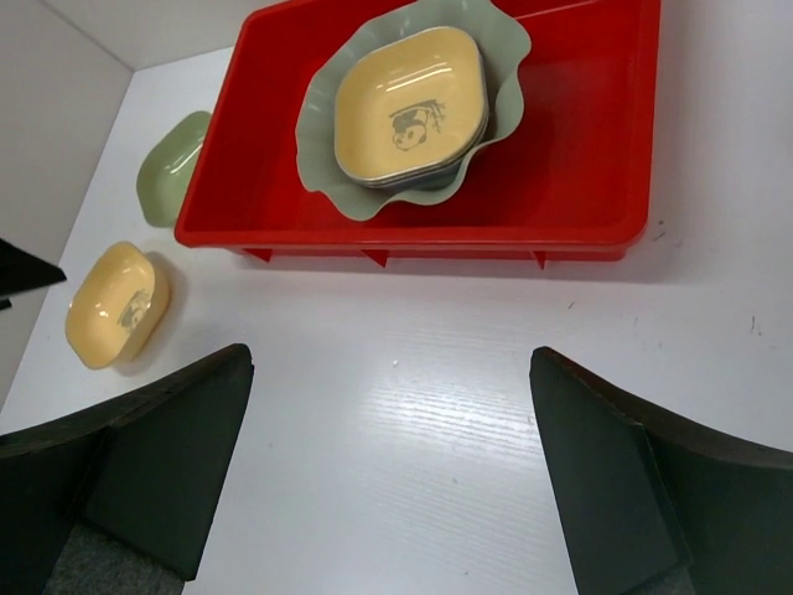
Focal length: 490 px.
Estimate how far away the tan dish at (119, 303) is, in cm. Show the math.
Physical size ≈ 14.2 cm
Edges: (82, 361), (147, 259)
Size in pixels = sqrt((147 - 82)^2 + (361 - 259)^2) = 121 px
Depth = focal length * physical size / size in pixels = 490 * 14.2 / 121 = 57.5 cm
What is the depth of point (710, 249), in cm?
34.0
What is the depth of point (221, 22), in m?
0.658
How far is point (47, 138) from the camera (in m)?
0.705
